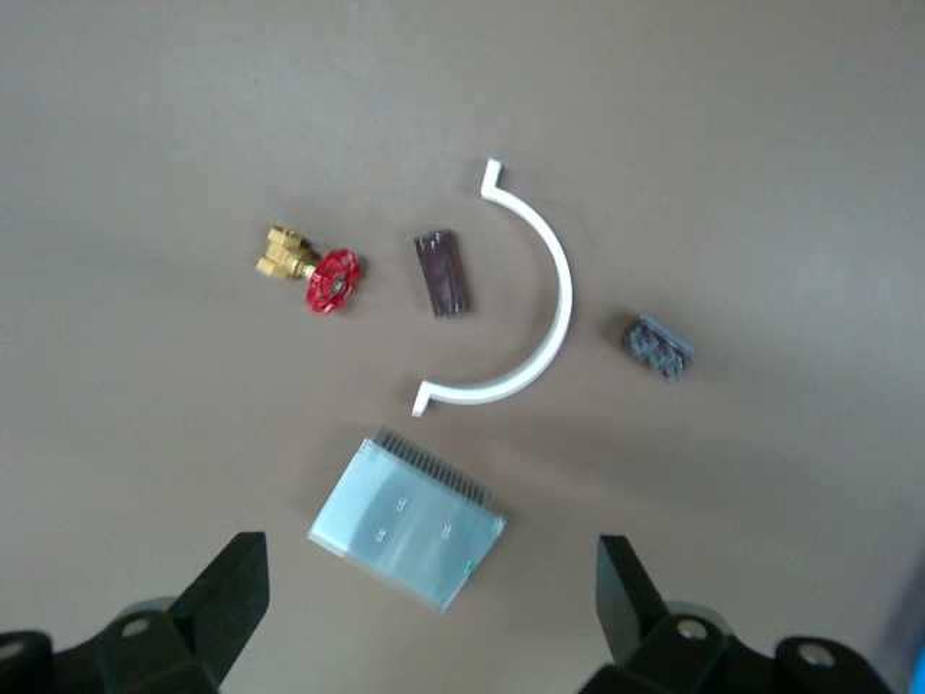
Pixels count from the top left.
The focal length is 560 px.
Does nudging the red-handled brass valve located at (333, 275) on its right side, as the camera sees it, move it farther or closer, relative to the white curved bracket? Farther.
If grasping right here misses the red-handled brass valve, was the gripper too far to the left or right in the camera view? Right.
